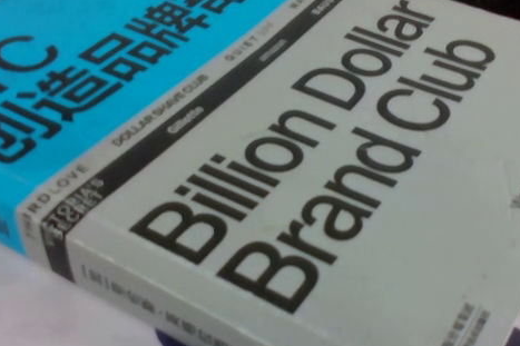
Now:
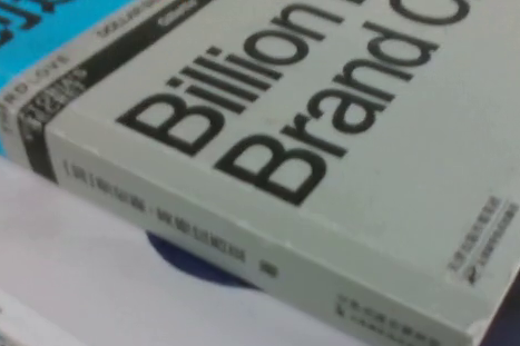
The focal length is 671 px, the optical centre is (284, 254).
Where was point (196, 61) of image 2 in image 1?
[201, 169]
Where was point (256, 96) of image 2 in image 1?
[256, 203]
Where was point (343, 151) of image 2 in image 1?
[333, 258]
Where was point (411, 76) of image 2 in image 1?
[395, 182]
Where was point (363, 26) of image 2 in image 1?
[353, 131]
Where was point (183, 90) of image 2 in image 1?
[189, 198]
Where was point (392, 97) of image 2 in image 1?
[378, 203]
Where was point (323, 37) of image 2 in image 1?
[317, 143]
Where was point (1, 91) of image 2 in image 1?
[25, 201]
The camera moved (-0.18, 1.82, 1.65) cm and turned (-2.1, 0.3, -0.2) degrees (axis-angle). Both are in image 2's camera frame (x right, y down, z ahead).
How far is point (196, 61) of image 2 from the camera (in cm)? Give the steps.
Match in image 1: (201, 169)
Lens distortion: small
Corrected for the turn = (201, 169) rotated by (2.1, -0.3, 0.2) degrees = (197, 144)
Parallax in y = 144 − 61 = 83 px
Pixels from centre = 144 − 254 = -110 px
Depth = (focal length × move down − pixels from centre × move ahead) ÷ parallax = (671 × 1.82 − (-110) × 1.65) ÷ 83 = (1221.22 − (-181.5)) ÷ 83 = 1402.72 ÷ 83 = 16.9 cm
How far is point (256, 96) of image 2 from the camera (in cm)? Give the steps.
Match in image 1: (256, 203)
Lens distortion: small
Corrected for the turn = (256, 203) rotated by (2.1, -0.3, 0.2) degrees = (253, 178)
Parallax in y = 178 − 96 = 82 px
Pixels from centre = 178 − 254 = -76 px
Depth = (focal length × move down − pixels from centre × move ahead) ÷ parallax = (671 × 1.82 − (-76) × 1.65) ÷ 82 = (1221.22 − (-125.4)) ÷ 82 = 1346.62 ÷ 82 = 16.4 cm
